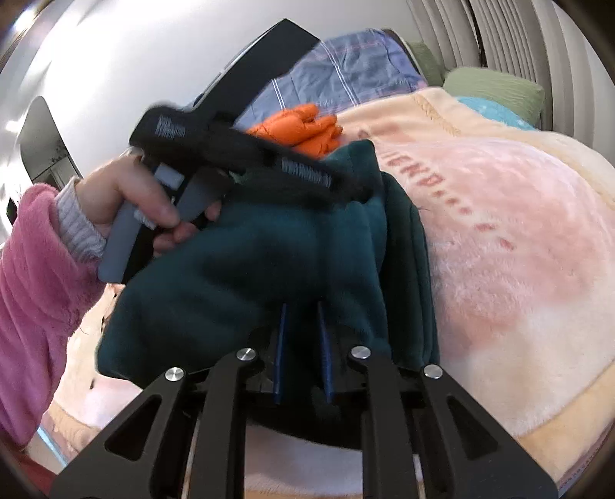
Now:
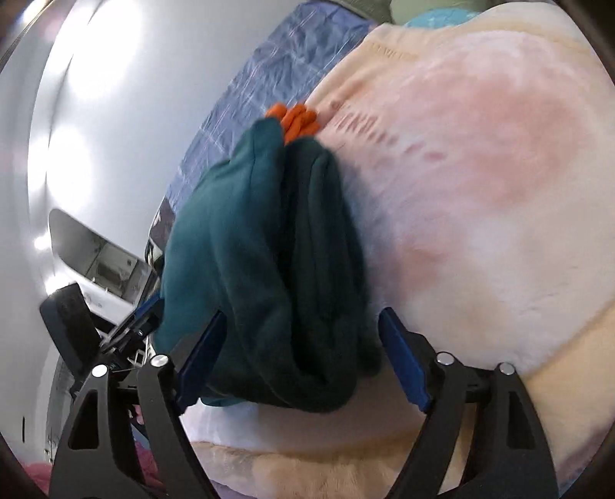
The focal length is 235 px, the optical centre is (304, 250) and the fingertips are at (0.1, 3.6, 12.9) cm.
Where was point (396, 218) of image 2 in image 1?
[458, 281]
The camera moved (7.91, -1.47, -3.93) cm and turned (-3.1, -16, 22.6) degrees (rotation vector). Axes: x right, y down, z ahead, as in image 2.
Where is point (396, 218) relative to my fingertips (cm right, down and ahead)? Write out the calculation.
Match in image 1: (458, 281)
Lens distortion: too large to triangulate
Estimated depth: about 13.7 cm
Right of the camera: about 5.7 cm
Down from the camera: about -2.0 cm
From the fingertips = (right, down, depth) - fingertips = (5.7, -2.0, 13.7) - (0.1, 3.6, 12.9) = (5.6, -5.6, 0.8) cm
Between the fingers? no
